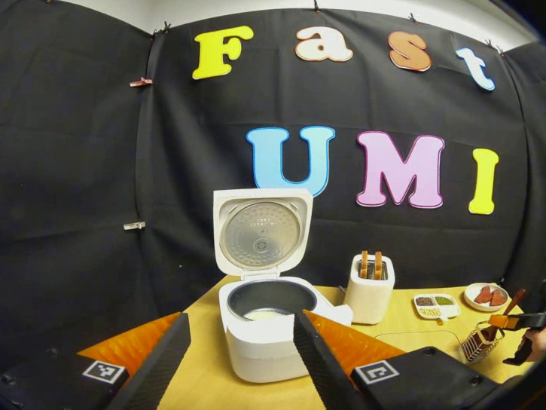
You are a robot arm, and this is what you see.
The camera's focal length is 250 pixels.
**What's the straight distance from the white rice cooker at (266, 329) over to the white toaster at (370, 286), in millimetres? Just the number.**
334

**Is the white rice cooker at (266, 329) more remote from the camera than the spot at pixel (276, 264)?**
no

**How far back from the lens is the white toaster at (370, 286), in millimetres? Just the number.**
555

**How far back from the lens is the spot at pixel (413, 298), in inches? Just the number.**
26.2

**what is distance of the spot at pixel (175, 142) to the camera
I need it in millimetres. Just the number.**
929

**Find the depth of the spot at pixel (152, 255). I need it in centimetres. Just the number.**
96.9

